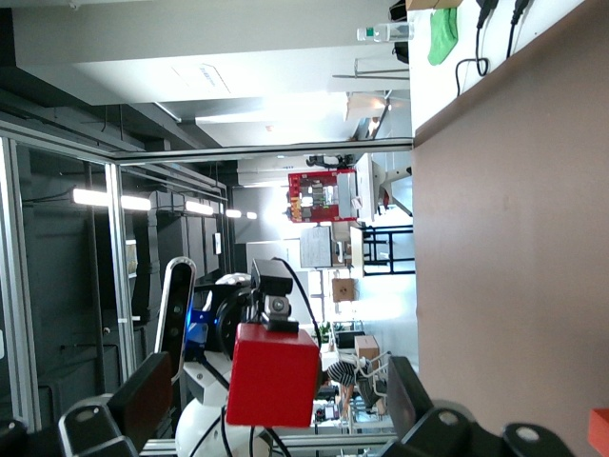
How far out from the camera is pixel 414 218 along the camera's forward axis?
4.704 feet

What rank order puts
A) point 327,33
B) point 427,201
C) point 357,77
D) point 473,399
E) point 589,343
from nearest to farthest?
point 589,343 → point 473,399 → point 427,201 → point 327,33 → point 357,77

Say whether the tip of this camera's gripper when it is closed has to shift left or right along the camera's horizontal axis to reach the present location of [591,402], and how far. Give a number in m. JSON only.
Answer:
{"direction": "right", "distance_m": 0.429}

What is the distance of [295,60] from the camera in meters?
2.800

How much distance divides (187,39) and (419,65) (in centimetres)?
205.9

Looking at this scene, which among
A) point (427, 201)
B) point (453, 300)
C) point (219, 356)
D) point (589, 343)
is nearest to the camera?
point (219, 356)

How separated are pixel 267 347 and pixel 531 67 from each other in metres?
0.676

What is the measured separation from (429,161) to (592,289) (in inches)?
29.96

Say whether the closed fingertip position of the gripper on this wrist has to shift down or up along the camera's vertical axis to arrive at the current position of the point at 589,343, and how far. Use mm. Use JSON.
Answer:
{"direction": "down", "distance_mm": 106}

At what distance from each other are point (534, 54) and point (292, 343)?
0.669 m

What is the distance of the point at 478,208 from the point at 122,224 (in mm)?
1322

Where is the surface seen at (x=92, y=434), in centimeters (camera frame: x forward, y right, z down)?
(9.8, -5.8, 5.5)

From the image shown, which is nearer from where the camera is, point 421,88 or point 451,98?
point 451,98

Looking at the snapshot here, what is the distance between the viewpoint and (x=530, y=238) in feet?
2.199

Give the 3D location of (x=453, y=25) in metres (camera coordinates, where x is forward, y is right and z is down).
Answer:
(0.964, 0.387, -0.541)

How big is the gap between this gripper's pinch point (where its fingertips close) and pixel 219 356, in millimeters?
328

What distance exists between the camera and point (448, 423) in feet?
0.332

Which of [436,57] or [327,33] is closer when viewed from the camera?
[436,57]

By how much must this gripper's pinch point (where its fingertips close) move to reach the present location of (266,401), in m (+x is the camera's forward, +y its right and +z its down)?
(0.111, -0.019, 0.068)

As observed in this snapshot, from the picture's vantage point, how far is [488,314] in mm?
847

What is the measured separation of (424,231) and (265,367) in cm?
113.9

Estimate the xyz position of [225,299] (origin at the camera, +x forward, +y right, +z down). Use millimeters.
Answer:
(465, -103, 87)

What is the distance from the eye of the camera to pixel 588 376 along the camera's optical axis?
1.767 ft

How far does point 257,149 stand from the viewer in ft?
4.612

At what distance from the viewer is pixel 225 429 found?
23.16 inches

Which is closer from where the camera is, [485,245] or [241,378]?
[241,378]

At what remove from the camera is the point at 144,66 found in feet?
9.269
